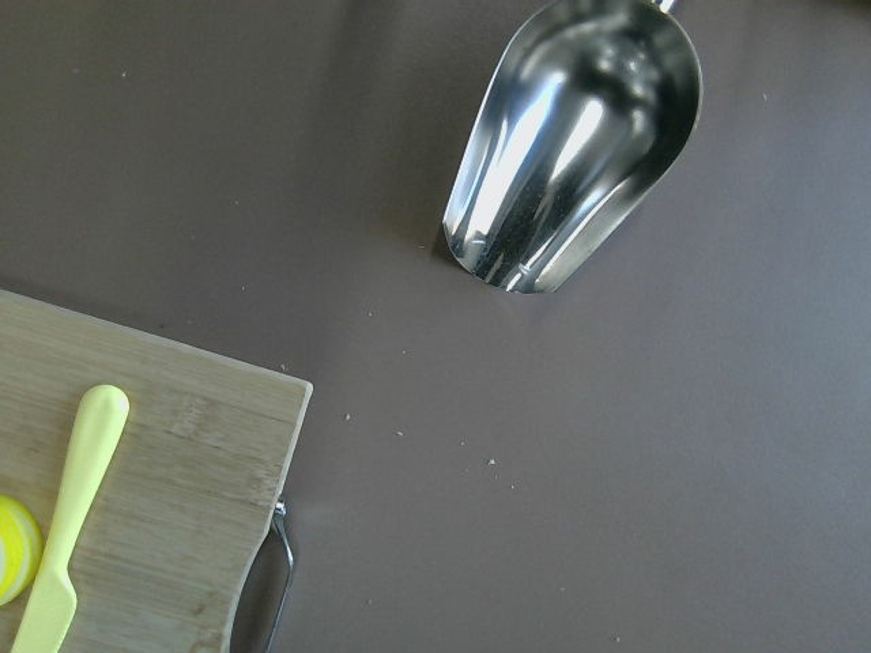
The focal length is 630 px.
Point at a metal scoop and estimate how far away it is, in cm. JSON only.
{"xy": [588, 114], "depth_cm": 31.1}
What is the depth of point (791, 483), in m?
0.349
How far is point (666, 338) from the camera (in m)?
0.342
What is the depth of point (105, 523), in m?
0.311
